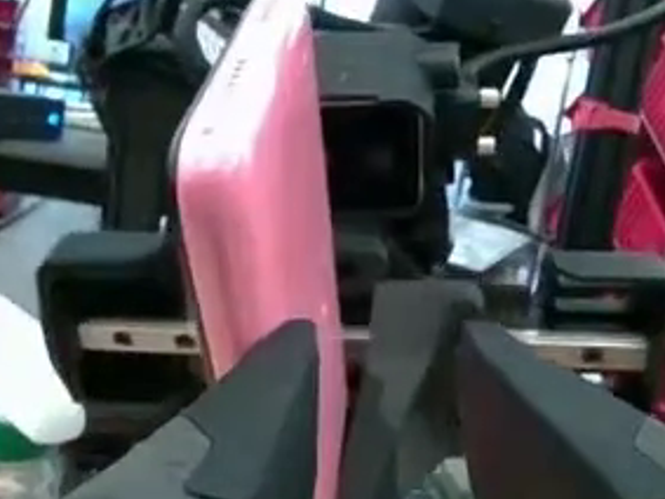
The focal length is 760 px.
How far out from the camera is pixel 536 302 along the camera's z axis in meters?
0.232

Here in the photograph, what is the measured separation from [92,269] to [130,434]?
0.205 feet

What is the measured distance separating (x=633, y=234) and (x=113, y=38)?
211.5 cm

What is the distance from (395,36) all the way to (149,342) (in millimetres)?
123

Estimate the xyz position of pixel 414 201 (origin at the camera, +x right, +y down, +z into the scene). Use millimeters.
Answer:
(25, -15, 233)

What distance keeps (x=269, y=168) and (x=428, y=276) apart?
0.440ft

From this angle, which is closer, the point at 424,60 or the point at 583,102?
the point at 424,60

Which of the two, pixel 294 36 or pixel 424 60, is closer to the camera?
pixel 294 36

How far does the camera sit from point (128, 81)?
0.519 metres

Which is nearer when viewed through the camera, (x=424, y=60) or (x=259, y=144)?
(x=259, y=144)

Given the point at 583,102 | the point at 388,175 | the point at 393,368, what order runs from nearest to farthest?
1. the point at 393,368
2. the point at 388,175
3. the point at 583,102

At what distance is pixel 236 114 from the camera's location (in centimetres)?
10.4

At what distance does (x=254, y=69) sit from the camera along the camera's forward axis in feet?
0.392

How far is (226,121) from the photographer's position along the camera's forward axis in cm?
10.2

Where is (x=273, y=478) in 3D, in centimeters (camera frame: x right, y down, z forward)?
(-0.5, 2.0, 6.9)

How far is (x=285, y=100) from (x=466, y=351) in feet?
0.171

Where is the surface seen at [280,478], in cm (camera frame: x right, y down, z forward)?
(-0.5, 2.1, 7.2)

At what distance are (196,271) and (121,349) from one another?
159mm

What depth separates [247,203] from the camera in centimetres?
9.8

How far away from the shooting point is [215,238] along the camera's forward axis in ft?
0.320

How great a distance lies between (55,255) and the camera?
233 mm

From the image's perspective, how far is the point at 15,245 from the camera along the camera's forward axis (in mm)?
3681

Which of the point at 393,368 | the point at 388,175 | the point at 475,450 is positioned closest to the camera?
the point at 475,450
